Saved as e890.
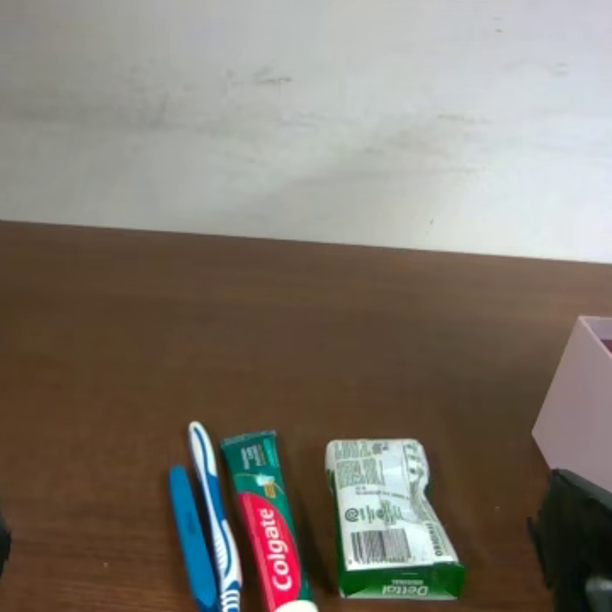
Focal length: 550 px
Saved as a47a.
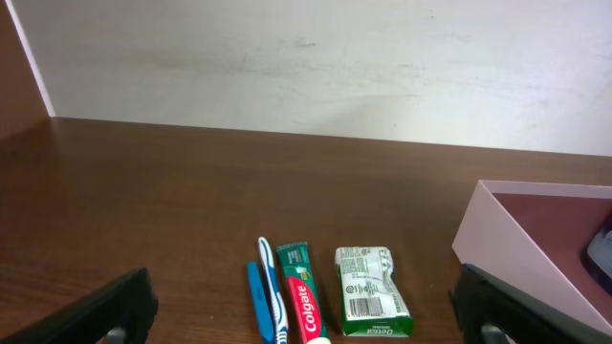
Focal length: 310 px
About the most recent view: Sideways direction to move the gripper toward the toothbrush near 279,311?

Left

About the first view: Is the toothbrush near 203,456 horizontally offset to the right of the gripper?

No

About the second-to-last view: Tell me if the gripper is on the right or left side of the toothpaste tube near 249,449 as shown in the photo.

Right

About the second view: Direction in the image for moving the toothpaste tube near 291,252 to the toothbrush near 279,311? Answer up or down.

Down

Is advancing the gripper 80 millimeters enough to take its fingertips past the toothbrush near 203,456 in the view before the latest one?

No

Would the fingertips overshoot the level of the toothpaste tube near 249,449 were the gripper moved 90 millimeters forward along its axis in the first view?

No

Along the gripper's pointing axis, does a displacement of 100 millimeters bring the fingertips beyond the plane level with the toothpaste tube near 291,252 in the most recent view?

No

